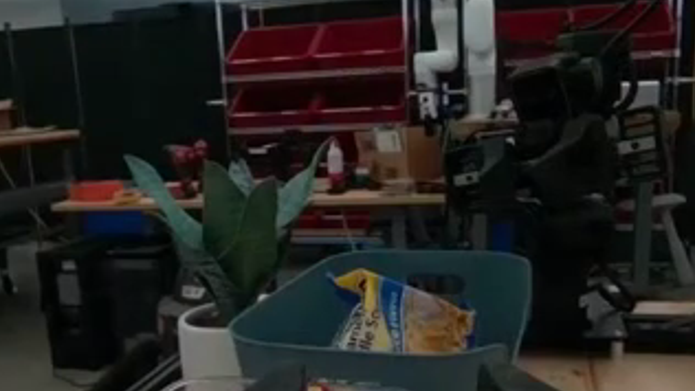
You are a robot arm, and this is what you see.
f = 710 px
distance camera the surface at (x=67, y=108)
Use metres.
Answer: 4.464
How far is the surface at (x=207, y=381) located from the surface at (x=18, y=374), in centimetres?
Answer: 281.1
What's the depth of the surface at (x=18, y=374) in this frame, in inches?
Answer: 119.0
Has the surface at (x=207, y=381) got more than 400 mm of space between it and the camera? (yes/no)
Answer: yes
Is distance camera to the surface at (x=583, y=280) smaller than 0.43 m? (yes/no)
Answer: no
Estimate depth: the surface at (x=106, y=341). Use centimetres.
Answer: 303.6
